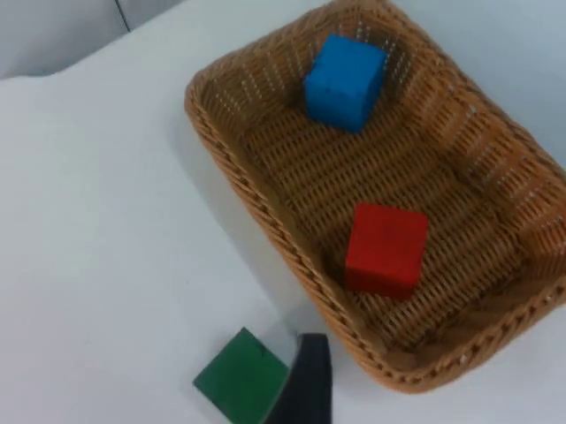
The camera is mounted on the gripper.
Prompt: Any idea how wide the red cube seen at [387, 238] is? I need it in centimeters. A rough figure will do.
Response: Approximately 5 centimeters

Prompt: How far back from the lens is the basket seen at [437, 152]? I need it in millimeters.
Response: Approximately 455 millimeters

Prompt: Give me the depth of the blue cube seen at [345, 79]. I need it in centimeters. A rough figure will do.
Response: Approximately 43 centimeters

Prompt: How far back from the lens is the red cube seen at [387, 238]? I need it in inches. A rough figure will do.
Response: Approximately 15 inches

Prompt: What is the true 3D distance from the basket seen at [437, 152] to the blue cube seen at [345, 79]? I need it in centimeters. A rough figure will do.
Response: Approximately 10 centimeters

